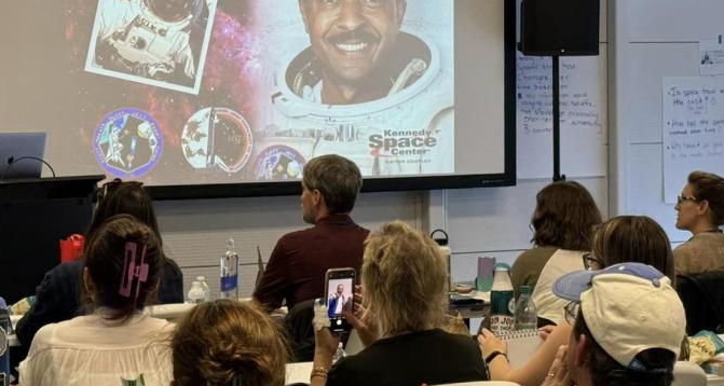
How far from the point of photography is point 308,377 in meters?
4.07

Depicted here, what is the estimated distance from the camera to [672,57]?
326 inches

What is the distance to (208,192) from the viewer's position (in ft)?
23.6

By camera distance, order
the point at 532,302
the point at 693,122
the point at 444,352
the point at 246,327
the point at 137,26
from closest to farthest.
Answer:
the point at 246,327, the point at 444,352, the point at 532,302, the point at 137,26, the point at 693,122

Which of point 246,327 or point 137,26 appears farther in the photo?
point 137,26

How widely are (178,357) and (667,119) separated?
254 inches

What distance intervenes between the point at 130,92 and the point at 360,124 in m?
1.27

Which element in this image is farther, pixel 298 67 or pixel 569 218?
pixel 298 67

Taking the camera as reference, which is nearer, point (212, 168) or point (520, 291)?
point (520, 291)

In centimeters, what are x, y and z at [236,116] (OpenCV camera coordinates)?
(-65, -40, 723)

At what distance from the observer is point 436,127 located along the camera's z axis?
7.66 metres

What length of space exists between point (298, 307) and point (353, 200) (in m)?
0.56

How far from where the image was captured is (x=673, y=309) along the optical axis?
87.5 inches

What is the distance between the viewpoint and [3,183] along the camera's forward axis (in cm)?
561

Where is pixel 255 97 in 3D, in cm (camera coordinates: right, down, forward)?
(-56, -50, 726)

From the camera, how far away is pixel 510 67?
7.80 meters

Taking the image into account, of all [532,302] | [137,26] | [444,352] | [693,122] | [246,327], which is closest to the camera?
[246,327]

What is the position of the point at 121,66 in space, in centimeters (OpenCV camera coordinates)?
(-121, -64, 697)

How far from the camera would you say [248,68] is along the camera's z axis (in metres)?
7.23

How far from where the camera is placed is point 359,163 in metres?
7.47

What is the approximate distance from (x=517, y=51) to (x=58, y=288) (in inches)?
163

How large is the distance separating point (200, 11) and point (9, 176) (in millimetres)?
1597

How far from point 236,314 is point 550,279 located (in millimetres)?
2737
